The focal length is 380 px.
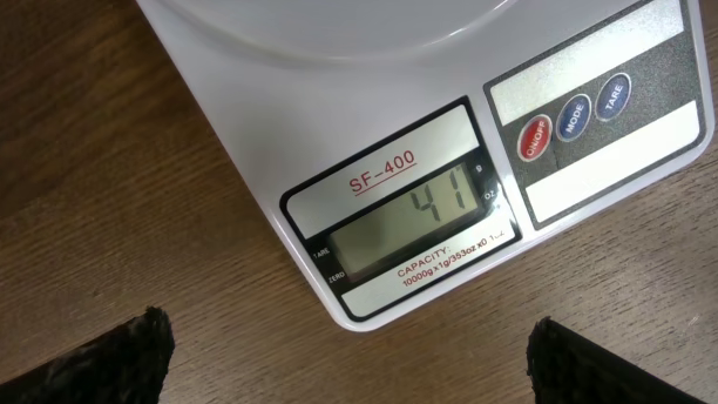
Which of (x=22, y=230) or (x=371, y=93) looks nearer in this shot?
(x=371, y=93)

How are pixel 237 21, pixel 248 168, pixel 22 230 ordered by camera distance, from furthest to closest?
pixel 22 230, pixel 248 168, pixel 237 21

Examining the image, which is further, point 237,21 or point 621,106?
point 621,106

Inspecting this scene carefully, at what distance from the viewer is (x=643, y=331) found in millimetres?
167

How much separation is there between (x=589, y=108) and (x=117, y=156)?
0.164 meters

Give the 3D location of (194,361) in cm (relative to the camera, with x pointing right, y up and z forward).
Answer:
(-6.7, -6.5, 15.3)

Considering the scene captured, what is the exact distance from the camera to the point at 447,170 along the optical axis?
4.93 inches

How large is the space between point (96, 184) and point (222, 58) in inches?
2.82

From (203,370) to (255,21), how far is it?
0.134 metres

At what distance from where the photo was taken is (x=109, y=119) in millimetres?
133

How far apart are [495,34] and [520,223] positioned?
64 mm

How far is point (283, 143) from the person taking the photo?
0.116 metres

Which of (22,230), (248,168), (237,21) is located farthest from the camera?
(22,230)

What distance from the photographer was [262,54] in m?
0.106

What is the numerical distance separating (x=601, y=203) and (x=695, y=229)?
0.058 meters

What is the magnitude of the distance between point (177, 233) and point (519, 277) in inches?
5.38

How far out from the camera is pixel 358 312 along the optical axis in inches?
5.37

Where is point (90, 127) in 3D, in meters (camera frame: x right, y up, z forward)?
(-0.095, 0.026, 0.133)

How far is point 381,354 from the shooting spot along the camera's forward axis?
159mm

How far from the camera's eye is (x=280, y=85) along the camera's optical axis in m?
0.112

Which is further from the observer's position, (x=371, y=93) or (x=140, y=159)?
(x=140, y=159)

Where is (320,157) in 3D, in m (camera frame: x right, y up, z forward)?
(-0.012, 0.014, 0.118)

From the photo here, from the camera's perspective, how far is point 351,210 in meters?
0.125
